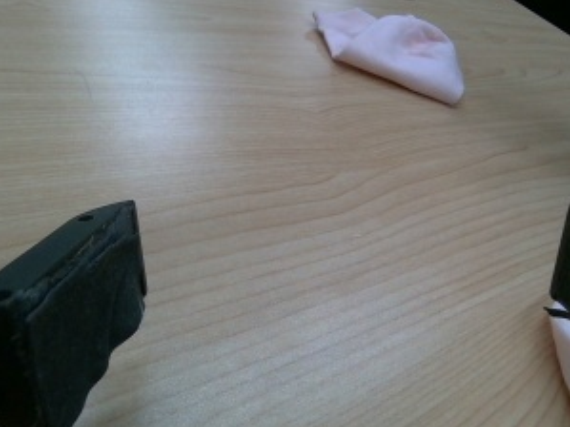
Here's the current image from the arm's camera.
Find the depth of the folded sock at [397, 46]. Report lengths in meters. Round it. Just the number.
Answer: 0.28
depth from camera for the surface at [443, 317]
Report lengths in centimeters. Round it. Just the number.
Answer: 15
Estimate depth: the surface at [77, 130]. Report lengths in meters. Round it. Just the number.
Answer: 0.17
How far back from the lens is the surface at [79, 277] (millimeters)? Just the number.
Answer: 68
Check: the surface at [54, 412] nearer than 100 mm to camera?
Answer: Yes.
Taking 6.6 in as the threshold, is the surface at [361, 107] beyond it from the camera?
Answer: Yes.
